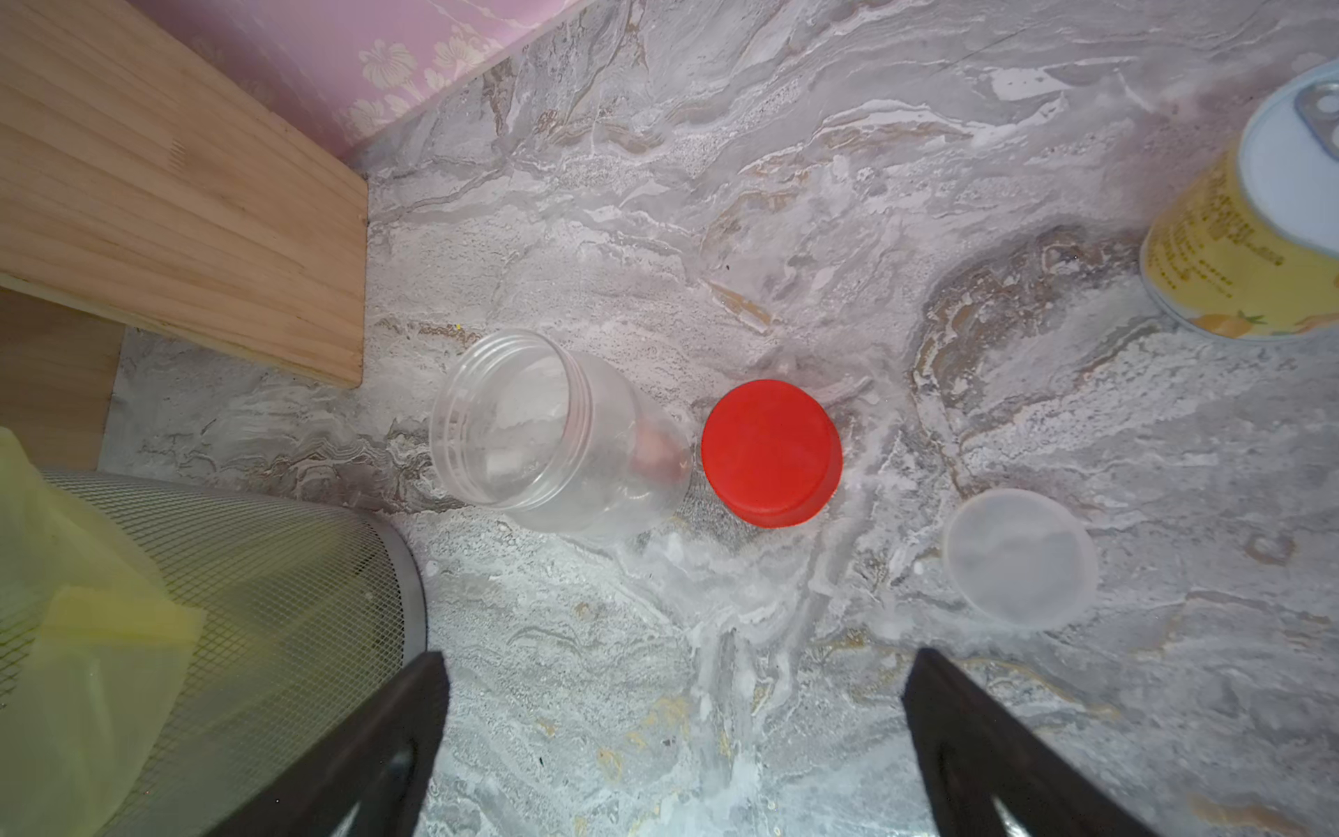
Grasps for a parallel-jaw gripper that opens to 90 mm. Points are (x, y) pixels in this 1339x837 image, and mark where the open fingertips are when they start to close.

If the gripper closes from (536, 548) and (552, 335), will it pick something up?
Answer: Yes

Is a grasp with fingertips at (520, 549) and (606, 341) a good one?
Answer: Yes

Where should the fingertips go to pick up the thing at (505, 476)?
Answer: [[513, 550], [589, 333]]

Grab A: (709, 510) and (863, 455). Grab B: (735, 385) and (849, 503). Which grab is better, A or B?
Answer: B

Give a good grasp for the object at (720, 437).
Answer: [[773, 375], [806, 538]]

